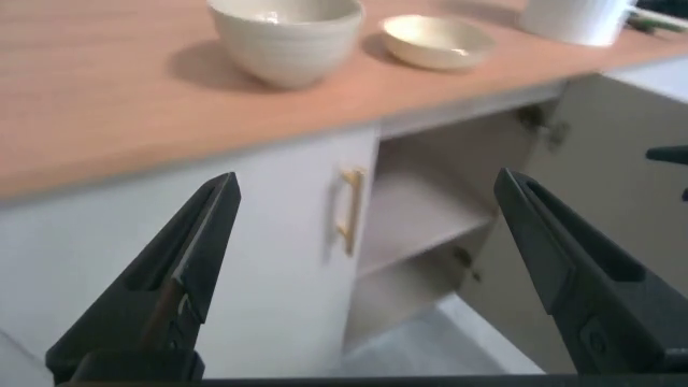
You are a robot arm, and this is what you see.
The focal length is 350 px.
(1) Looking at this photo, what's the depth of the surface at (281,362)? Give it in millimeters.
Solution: 660 millimeters.
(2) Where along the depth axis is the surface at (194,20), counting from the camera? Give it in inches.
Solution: 20.5 inches.
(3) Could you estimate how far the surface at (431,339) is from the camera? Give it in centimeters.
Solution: 100.1 centimeters.
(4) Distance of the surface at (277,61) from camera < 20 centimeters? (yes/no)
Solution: No.
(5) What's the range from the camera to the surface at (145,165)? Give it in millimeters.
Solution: 247 millimeters.
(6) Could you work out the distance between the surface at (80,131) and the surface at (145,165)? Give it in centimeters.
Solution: 5.6 centimeters.
